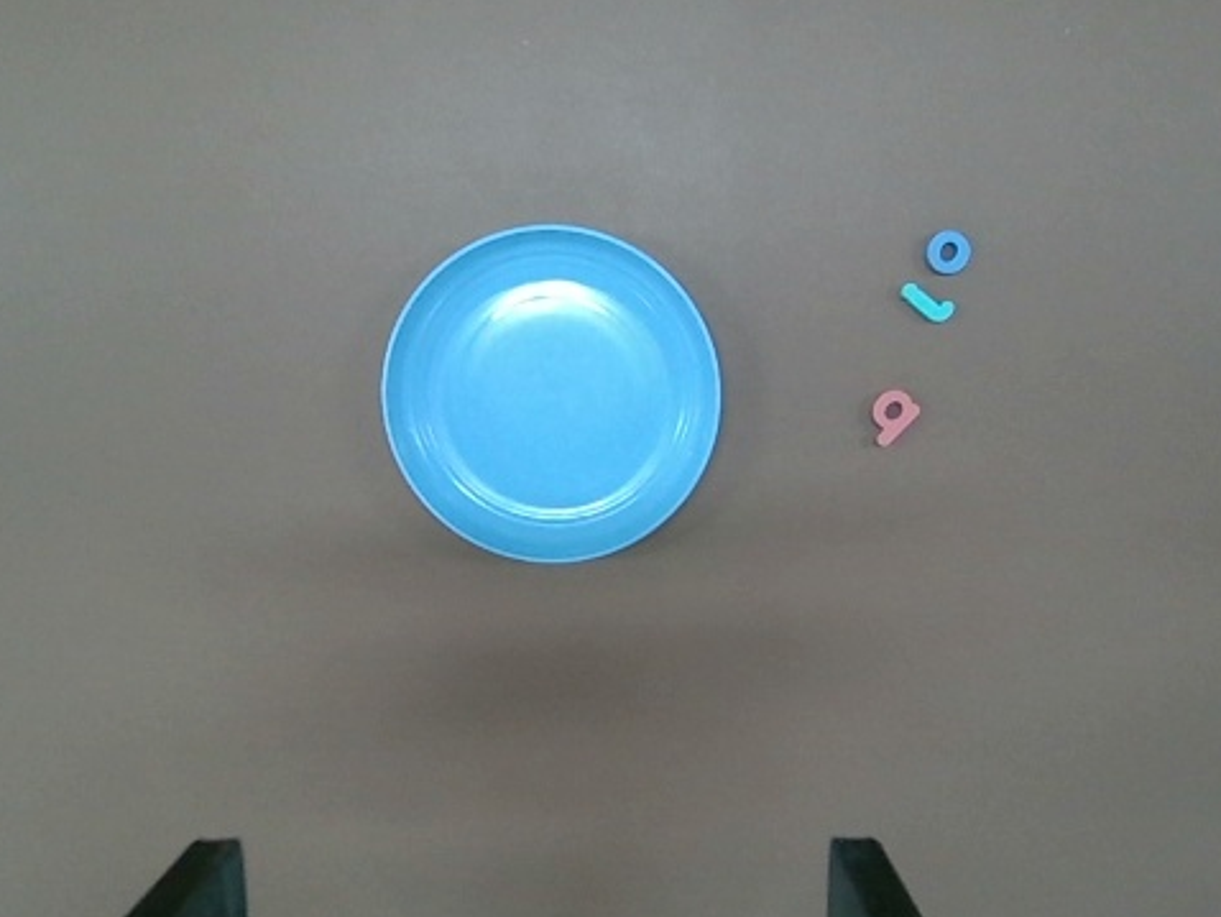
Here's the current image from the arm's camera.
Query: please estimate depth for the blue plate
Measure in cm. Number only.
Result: 59.8
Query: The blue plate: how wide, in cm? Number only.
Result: 19.9
